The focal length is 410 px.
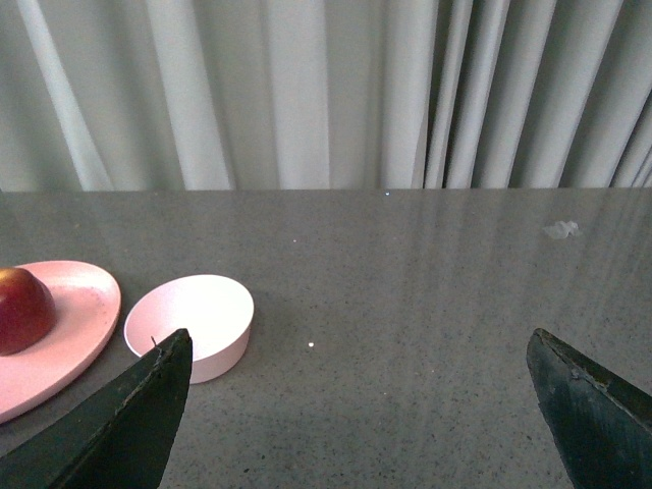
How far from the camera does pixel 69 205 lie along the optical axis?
699 mm

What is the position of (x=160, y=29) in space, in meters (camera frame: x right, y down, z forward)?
(-0.246, -0.326, 0.595)

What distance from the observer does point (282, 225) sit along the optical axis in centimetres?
62.9

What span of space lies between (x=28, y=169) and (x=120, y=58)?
30.1 centimetres

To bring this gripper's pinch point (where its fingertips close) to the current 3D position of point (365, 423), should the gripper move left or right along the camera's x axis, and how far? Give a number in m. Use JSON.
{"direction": "right", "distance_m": 0.025}

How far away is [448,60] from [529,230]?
0.280m

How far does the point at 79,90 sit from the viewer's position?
0.632 metres

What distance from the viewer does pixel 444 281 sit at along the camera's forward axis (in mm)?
505

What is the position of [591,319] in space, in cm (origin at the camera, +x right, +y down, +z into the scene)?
(29.3, 7.8, 44.4)

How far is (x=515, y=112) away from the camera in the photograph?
0.632 meters

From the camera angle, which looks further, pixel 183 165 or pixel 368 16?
pixel 183 165

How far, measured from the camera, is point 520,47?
0.580 m

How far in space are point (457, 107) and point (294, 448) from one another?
0.553 m

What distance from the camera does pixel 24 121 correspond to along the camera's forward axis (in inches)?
27.90

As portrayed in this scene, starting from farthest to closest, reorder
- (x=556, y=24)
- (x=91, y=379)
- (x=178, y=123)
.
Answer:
(x=178, y=123), (x=556, y=24), (x=91, y=379)

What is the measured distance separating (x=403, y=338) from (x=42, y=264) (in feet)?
1.465

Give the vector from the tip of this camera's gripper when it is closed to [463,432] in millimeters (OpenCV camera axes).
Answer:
(105, 129, 233)

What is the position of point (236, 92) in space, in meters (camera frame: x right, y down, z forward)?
(-0.148, -0.261, 0.671)

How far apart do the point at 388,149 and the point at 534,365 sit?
0.629m

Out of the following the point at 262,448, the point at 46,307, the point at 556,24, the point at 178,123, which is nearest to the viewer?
the point at 262,448

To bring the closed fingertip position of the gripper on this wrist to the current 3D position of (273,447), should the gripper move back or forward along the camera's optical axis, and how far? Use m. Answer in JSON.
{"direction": "forward", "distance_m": 0.224}

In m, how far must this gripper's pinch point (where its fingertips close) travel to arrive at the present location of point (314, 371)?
0.303

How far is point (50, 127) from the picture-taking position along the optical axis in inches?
27.80

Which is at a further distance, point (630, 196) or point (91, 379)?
point (630, 196)

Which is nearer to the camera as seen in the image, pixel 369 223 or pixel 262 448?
pixel 262 448

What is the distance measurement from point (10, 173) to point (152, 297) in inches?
21.78

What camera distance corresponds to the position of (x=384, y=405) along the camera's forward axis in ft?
1.167
